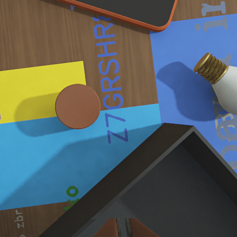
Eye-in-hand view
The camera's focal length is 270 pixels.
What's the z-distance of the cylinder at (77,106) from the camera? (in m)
~0.176 metres

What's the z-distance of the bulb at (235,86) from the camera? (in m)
~0.185 metres

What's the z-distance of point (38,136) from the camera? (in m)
~0.205 metres

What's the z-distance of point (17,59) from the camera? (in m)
~0.203 metres

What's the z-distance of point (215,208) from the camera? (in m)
~0.212 metres

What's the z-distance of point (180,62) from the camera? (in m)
~0.212 metres

